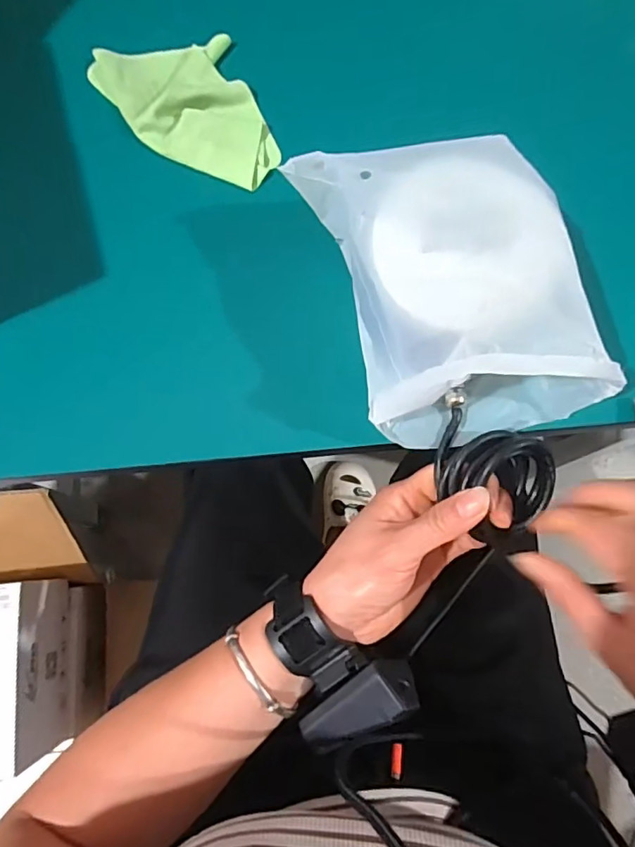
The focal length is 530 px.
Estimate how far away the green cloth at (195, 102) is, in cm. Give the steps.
Opposite edges: (93, 50), (278, 166)
Physical size ≈ 15.4 cm
Apparent size = √((278 − 93)² + (166 − 50)²) = 218 px
Distance = focal length × physical size ÷ apparent size = 530 × 15.4 ÷ 218 = 37.4 cm
